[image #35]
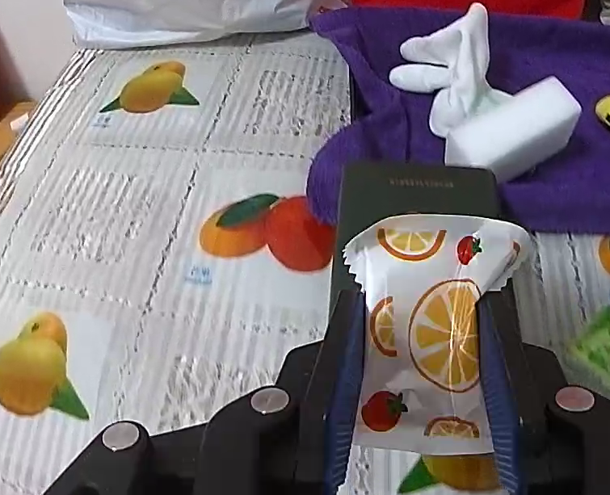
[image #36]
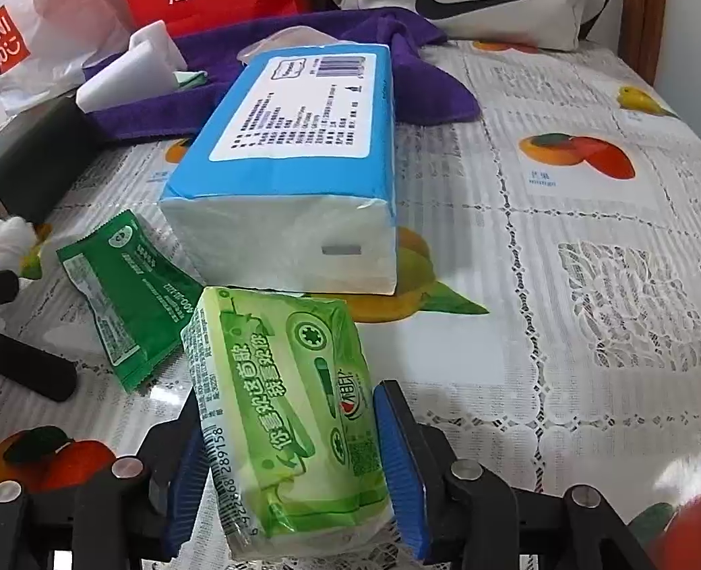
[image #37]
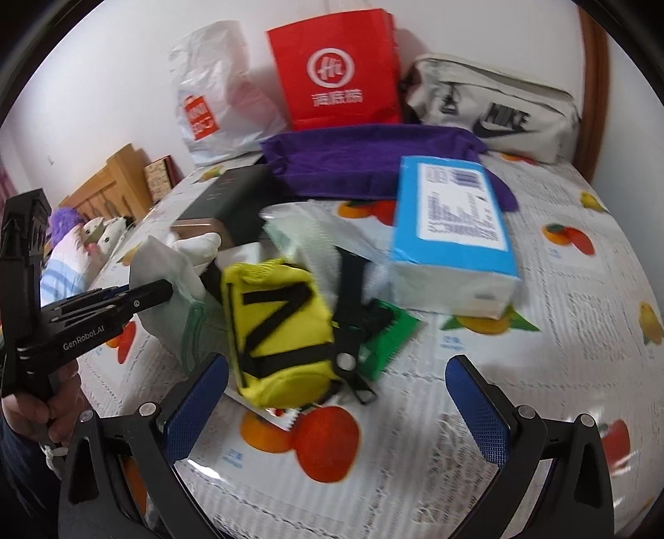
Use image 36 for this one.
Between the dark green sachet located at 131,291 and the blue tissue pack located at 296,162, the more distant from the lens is the dark green sachet.
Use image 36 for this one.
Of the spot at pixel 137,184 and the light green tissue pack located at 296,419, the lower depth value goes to the light green tissue pack located at 296,419.
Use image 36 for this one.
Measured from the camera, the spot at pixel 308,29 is 0.32 m away.
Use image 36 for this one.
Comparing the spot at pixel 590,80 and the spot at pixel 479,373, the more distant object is the spot at pixel 590,80.
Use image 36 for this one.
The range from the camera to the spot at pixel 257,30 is 0.40 m.
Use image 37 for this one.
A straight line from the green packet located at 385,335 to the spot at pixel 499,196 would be 0.23 m long.
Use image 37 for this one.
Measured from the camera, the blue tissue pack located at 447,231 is 0.16 m away.
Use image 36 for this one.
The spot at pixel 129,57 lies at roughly 0.27 m from the camera.
